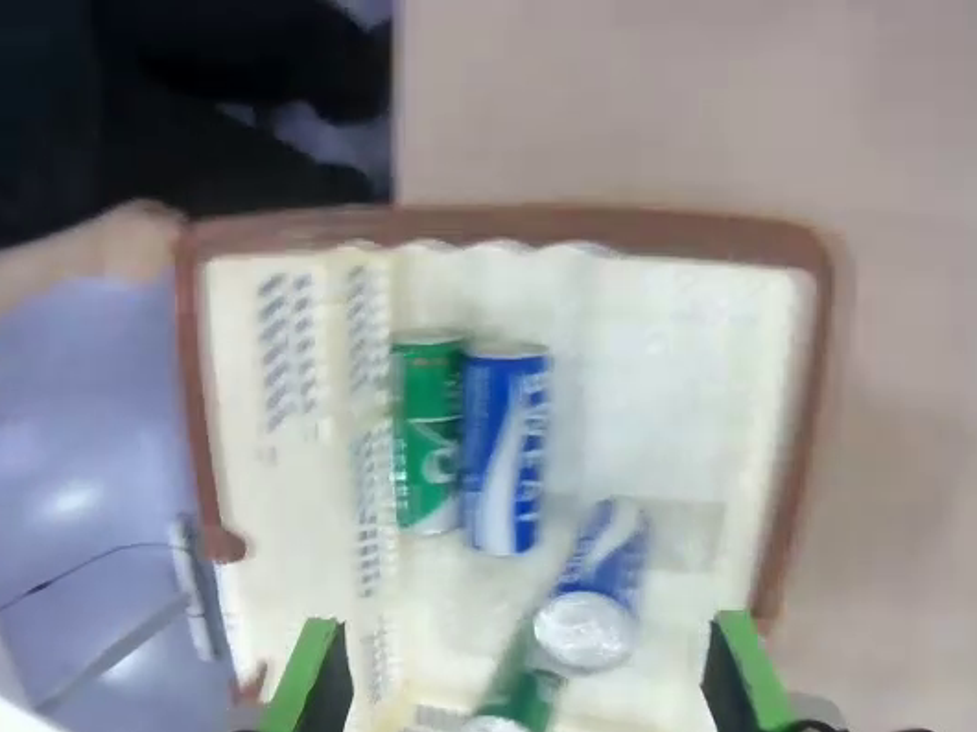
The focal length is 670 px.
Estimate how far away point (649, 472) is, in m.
0.425
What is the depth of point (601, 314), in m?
0.402
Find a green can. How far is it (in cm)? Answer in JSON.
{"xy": [428, 354], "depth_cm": 39.0}
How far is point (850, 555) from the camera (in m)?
0.399
